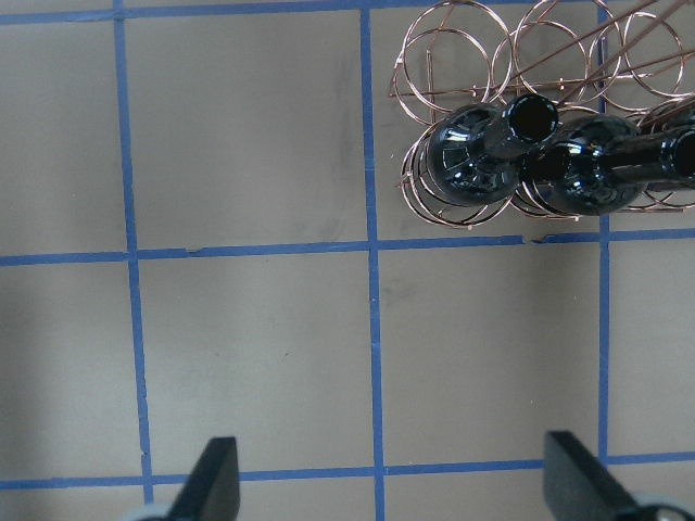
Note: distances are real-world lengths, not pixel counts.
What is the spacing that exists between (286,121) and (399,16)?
15.0 centimetres

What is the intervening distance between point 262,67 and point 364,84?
0.102 m

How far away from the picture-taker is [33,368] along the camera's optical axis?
0.518m

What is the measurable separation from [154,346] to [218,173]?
7.50 inches

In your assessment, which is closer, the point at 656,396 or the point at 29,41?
the point at 29,41

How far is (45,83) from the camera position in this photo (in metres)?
0.494

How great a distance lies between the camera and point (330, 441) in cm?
52.6

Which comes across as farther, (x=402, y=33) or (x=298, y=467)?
(x=298, y=467)

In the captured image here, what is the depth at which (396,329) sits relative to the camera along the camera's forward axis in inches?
20.33

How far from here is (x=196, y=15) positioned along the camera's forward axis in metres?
0.490

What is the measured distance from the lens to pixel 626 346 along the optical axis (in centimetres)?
51.9

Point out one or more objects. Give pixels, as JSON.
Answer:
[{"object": "rings", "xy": [455, 49]}]

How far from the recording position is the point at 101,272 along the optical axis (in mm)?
510

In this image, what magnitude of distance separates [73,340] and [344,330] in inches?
11.02

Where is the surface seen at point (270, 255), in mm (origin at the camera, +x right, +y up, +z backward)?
(-84, 2, -510)

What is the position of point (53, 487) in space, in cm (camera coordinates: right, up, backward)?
(-31.9, -24.5, -52.9)

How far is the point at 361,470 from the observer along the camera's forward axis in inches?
20.81
